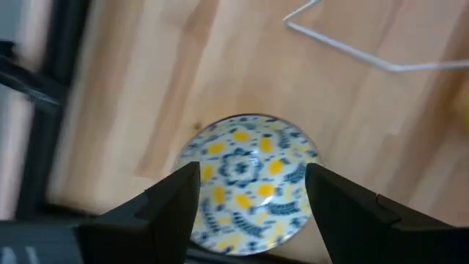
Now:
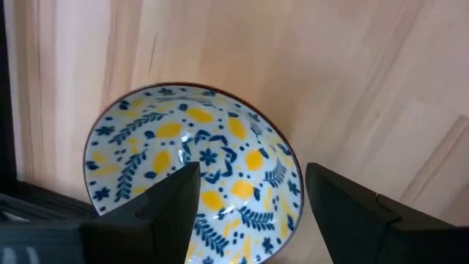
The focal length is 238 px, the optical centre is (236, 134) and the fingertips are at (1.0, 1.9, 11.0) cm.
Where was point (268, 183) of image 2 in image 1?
[288, 182]
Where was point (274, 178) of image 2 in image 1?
[295, 177]
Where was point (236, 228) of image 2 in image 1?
[265, 218]
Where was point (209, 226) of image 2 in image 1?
[243, 220]
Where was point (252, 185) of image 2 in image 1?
[275, 185]
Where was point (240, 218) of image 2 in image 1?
[269, 210]
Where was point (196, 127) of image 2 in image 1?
[235, 146]
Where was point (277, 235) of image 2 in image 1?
[302, 214]
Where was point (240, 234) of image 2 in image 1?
[271, 220]
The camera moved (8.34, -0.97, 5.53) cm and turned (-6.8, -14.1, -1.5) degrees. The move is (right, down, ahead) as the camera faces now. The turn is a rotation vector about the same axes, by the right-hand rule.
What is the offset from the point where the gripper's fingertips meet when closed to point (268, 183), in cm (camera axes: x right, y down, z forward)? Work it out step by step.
Same point in image 1: (288, 182)
Lens distortion: small
With the camera's turn undone = (288, 182) rotated by (6.8, 14.1, 1.5) degrees = (352, 158)
Parallax in x = 352 - 268 = 84 px
Pixels from centre = 352 - 236 = 116 px
Depth = (focal length * move right - pixels from centre * move ahead) / parallax = (238 * 8.34 - 116 * 5.53) / 84 = (1984.92 - 641.48) / 84 = 1343.44 / 84 = 16.0 cm
Right of the camera = (x - centre x) * depth / focal length = (268 - 236) * 16.0 / 238 = 2.2 cm
Down from the camera = (y - centre y) * depth / focal length = (183 - 134) * 16.0 / 238 = 3.3 cm
Offset = (right, down, depth) - fingertips = (2.2, 3.3, 16.0) - (1.0, 1.9, 11.0) = (1.2, 1.4, 5.0) cm
Between the fingers? no
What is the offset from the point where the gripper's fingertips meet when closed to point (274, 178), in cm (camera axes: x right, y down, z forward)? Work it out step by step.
Same point in image 1: (295, 177)
Lens distortion: small
With the camera's turn undone = (295, 177) rotated by (6.8, 14.1, 1.5) degrees = (360, 153)
Parallax in x = 360 - 274 = 86 px
Pixels from centre = 360 - 236 = 124 px
Depth = (focal length * move right - pixels from centre * move ahead) / parallax = (238 * 8.34 - 124 * 5.53) / 86 = (1984.92 - 685.72) / 86 = 1299.2 / 86 = 15.1 cm
Right of the camera = (x - centre x) * depth / focal length = (274 - 236) * 15.1 / 238 = 2.4 cm
Down from the camera = (y - centre y) * depth / focal length = (178 - 134) * 15.1 / 238 = 2.8 cm
Offset = (right, down, depth) - fingertips = (2.4, 2.8, 15.1) - (1.0, 1.9, 11.0) = (1.4, 0.9, 4.1) cm
Between the fingers? no
